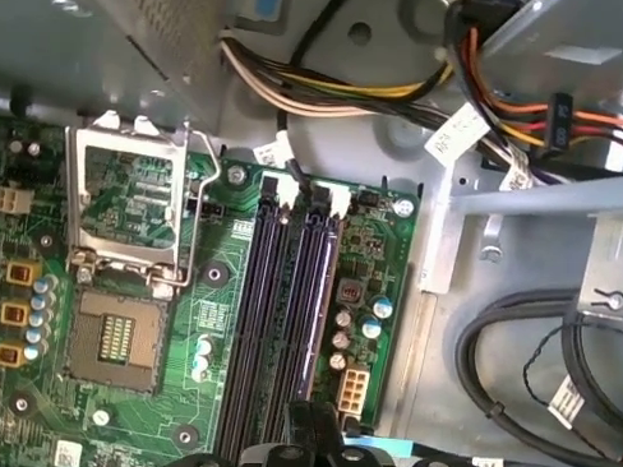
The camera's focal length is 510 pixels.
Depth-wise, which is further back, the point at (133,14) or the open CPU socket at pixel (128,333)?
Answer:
the open CPU socket at pixel (128,333)
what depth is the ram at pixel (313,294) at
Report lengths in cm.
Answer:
21 centimetres
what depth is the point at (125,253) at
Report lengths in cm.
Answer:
21 centimetres
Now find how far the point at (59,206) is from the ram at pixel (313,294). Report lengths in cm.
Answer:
12 centimetres
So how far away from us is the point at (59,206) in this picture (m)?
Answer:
0.21 metres
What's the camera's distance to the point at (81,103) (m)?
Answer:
0.19 metres
